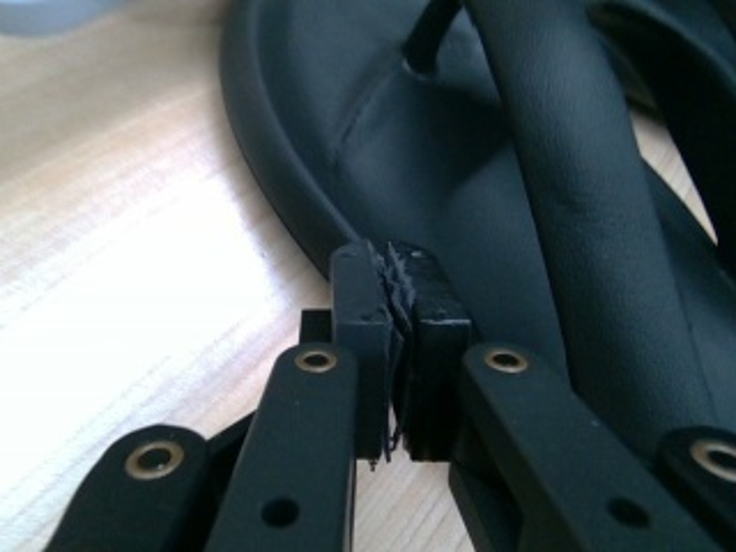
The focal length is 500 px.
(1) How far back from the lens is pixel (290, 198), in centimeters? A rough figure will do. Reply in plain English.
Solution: The distance from the camera to pixel (290, 198) is 12 cm.
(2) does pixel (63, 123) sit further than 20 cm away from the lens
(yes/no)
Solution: No.
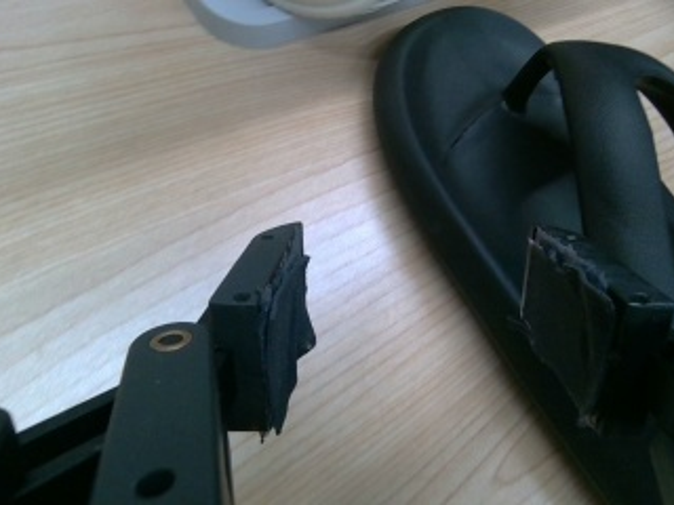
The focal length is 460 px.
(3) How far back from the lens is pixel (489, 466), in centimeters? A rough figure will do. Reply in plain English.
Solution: The distance from the camera to pixel (489, 466) is 15 cm.
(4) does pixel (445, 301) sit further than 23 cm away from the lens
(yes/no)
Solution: No.
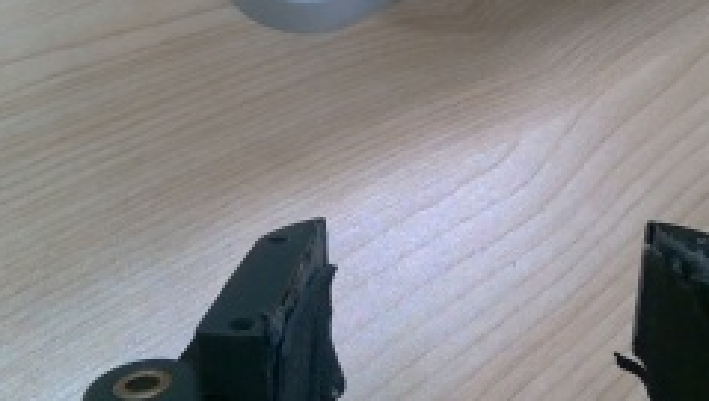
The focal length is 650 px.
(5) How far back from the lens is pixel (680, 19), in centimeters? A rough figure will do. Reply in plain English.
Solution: The distance from the camera to pixel (680, 19) is 24 cm.
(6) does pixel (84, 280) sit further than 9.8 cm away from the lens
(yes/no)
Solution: Yes.
